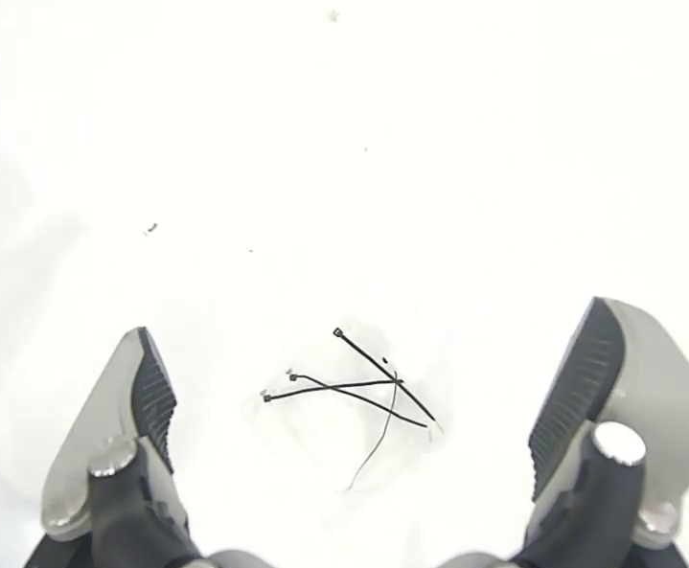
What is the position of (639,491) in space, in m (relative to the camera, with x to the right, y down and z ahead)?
(0.049, 0.035, 0.068)

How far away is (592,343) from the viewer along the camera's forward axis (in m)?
0.094

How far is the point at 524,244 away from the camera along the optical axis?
0.963 ft

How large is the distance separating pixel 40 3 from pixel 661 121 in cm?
47.9

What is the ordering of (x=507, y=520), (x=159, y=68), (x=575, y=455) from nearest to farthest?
(x=575, y=455) → (x=507, y=520) → (x=159, y=68)

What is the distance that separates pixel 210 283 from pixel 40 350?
0.141 m

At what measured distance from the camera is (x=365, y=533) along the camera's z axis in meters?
0.291

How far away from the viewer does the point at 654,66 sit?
292 millimetres

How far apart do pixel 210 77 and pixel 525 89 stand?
0.772ft

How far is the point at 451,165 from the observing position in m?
0.306

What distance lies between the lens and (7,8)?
14.24 inches

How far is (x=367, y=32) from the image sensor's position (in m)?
0.323

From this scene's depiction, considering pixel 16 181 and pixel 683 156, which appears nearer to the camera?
pixel 683 156

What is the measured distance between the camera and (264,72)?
1.086 ft

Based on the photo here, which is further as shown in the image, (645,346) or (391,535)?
(391,535)

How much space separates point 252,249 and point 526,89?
22.8 cm

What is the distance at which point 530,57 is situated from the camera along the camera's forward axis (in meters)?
0.304

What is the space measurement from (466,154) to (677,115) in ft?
0.471

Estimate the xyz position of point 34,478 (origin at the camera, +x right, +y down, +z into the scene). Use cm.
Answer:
(-22.9, 14.5, 32.0)

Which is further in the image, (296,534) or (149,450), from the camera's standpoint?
(296,534)

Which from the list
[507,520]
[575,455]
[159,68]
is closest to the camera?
[575,455]

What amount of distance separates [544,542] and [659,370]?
43 mm

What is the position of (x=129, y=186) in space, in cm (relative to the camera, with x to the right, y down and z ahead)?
(-16.4, -7.4, 33.6)
